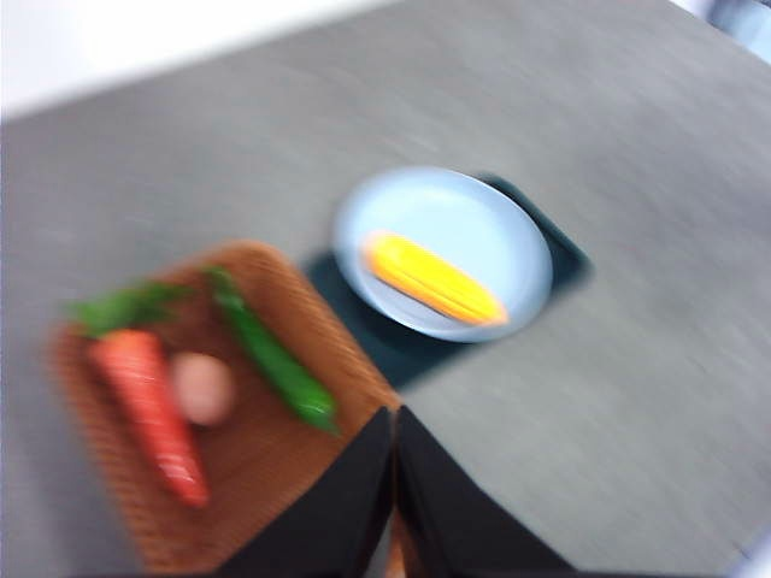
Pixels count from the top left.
In the real world, the longest dimension of the corn is about 16.1 cm.
In reality, the corn is 4.7 cm wide.
